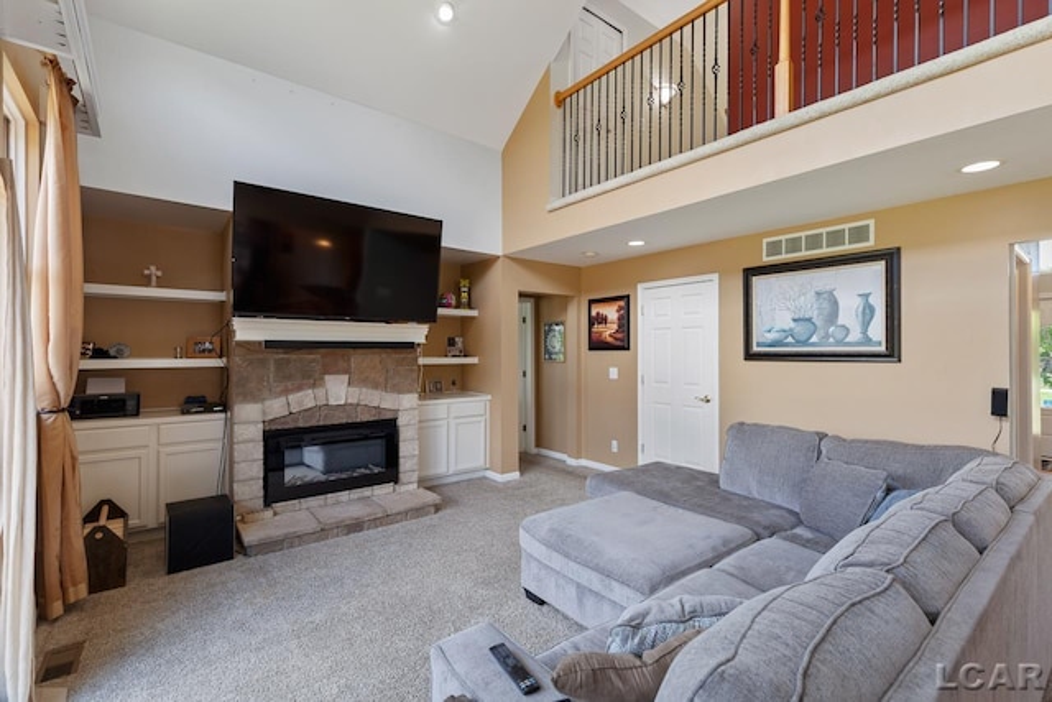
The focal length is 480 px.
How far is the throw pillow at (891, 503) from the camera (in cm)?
235.3
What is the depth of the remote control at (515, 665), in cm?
114.5
